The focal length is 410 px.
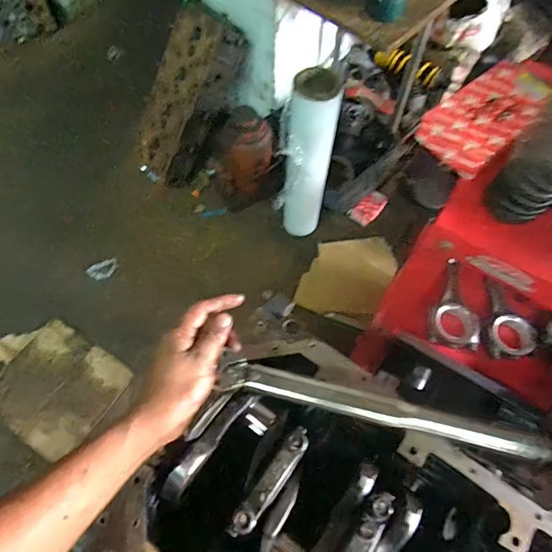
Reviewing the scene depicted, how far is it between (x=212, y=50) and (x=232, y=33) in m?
0.066

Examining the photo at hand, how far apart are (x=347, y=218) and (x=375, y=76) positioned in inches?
19.27

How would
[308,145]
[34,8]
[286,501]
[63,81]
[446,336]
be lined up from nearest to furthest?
1. [286,501]
2. [446,336]
3. [308,145]
4. [34,8]
5. [63,81]

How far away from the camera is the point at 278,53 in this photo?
112.1 centimetres

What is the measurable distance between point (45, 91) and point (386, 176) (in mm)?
1618

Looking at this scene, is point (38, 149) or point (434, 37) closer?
point (434, 37)

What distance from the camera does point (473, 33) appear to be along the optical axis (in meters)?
1.170

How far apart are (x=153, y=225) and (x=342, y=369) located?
107.2 centimetres

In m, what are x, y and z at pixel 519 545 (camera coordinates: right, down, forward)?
(0.228, 0.252, 0.387)

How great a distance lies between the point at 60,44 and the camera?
179.4 centimetres

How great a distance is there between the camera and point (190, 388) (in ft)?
1.211

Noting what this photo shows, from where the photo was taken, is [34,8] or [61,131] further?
[61,131]

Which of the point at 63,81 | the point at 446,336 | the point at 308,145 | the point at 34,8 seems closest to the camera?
the point at 446,336

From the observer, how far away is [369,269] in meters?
1.173

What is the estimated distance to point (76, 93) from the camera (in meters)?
1.978

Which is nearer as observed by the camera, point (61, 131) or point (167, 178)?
point (167, 178)

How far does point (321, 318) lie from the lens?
1048mm

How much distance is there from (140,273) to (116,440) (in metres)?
1.105

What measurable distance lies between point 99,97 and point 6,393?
4.998 ft

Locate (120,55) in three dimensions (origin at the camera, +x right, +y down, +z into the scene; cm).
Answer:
(-72.0, -102.3, 192.2)

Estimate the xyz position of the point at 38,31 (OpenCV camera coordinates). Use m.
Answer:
(-0.981, -1.012, 1.712)

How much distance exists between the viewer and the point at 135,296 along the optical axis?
1387 millimetres

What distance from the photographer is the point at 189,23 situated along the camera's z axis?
1.080 metres
